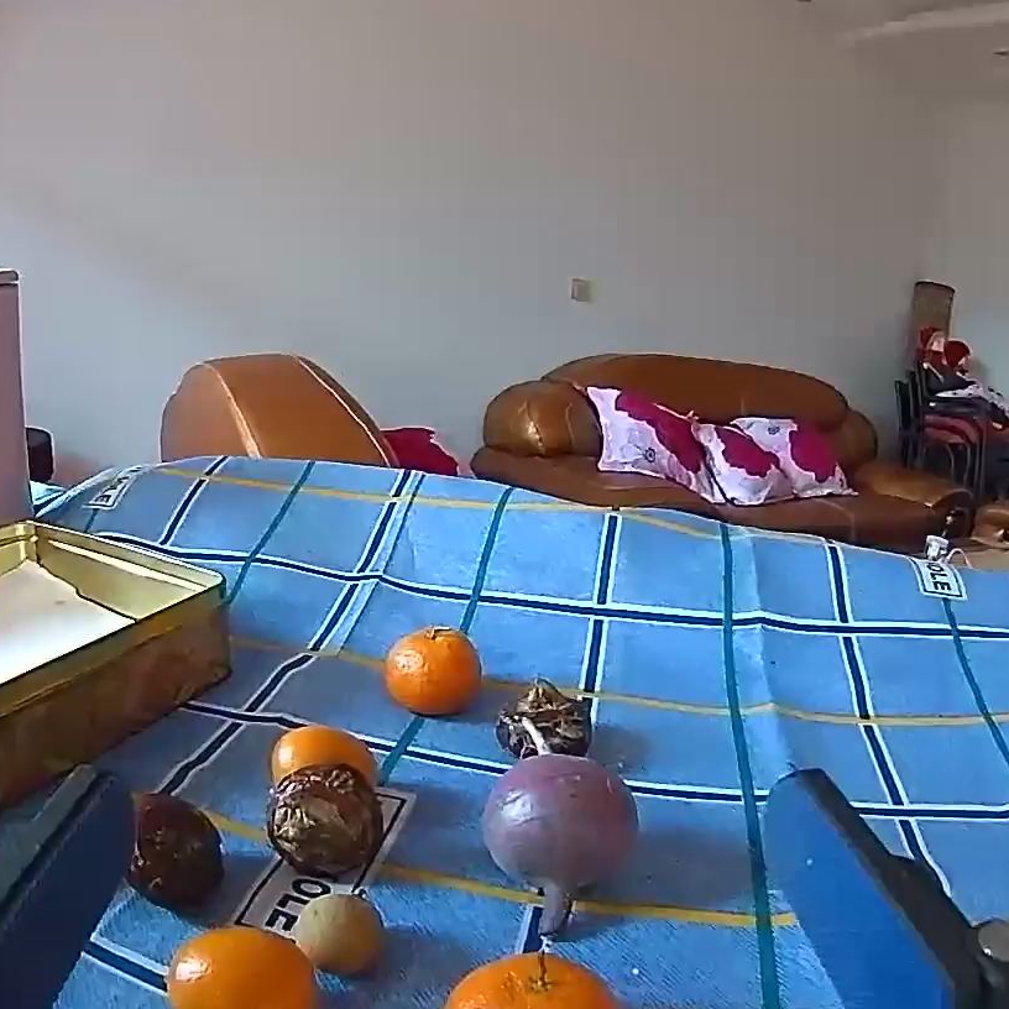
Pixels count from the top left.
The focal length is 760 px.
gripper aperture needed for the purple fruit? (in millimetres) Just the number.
48

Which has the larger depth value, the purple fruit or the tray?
tray

